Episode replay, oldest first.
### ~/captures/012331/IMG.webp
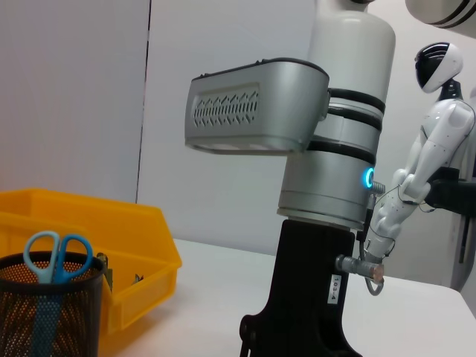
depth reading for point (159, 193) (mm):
885
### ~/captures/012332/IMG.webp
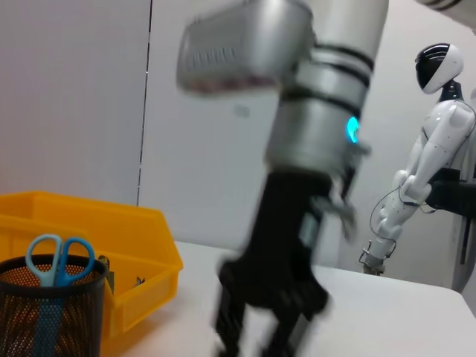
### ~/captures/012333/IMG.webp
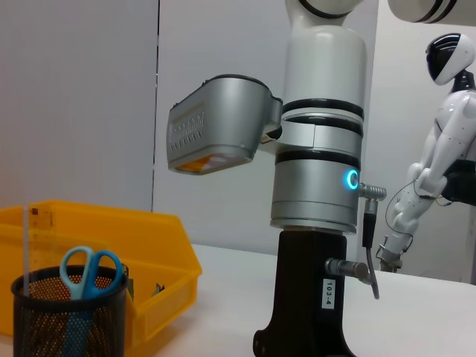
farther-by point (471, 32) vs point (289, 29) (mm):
1490
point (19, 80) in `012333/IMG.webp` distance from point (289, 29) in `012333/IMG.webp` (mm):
448
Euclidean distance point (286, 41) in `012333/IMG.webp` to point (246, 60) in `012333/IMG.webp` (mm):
77
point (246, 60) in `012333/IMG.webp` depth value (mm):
817
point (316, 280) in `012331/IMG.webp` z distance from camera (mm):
321
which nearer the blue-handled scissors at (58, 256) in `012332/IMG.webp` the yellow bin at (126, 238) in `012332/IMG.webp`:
blue-handled scissors
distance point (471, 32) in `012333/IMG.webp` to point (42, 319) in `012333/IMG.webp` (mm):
2521
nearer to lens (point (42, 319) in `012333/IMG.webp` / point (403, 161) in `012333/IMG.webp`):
point (42, 319) in `012333/IMG.webp`
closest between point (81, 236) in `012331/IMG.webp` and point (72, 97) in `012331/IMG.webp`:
point (81, 236) in `012331/IMG.webp`
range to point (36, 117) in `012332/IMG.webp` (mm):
619
